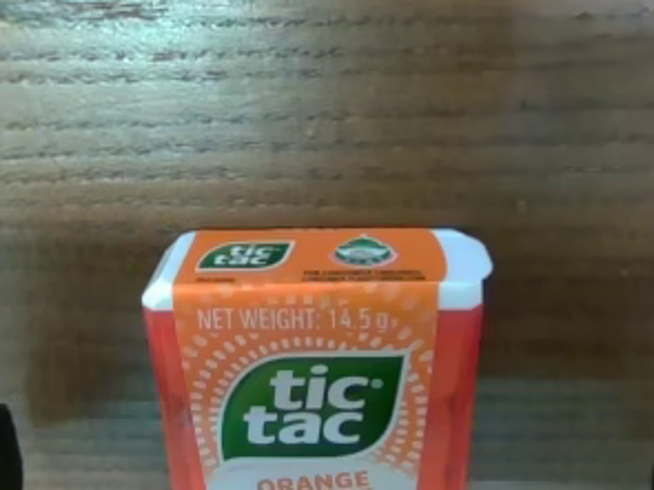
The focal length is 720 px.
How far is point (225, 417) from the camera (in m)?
0.085
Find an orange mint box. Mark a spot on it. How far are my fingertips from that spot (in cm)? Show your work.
Where the fingertips would meet: pixel (323, 456), depth ≈ 9.6 cm
Orange mint box: pixel (315, 322), depth ≈ 8.1 cm
Forward = object depth - fingertip depth = 8.1 - 9.6 = -1.5 cm
Right of the fingertips ≈ -0.1 cm
Down from the fingertips ≈ -2.1 cm
Straight-line distance = sqrt(forward^2 + right^2 + down^2) = sqrt((-1.5)^2 + (-0.1)^2 + (-2.1)^2) = 2.6 cm
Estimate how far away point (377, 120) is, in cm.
8.8
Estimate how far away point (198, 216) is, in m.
0.093
